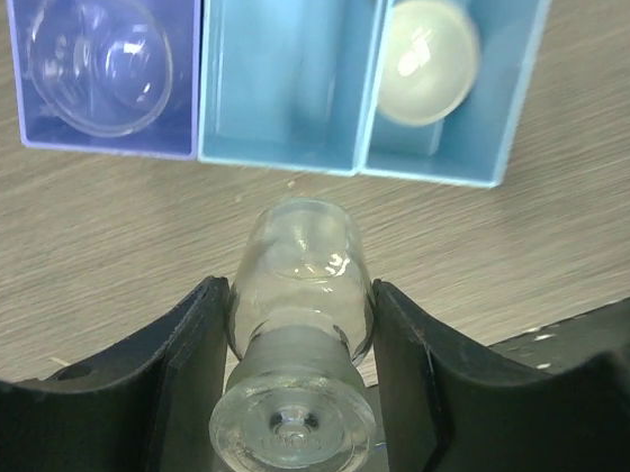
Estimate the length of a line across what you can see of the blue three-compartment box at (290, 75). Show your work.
True span ≈ 22.4 cm
Edges: (16, 75), (530, 75)
Apparent span = 530 − 16 = 514 px
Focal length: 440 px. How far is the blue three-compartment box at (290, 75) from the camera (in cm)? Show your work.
Distance from the camera = focal length × true span / apparent span = 440 × 22.4 / 514 = 19.2 cm
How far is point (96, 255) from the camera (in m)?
0.280
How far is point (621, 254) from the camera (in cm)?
33.0
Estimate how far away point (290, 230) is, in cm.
15.1
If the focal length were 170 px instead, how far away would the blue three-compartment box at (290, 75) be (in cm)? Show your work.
Distance from the camera = focal length × true span / apparent span = 170 × 22.4 / 514 = 7.4 cm
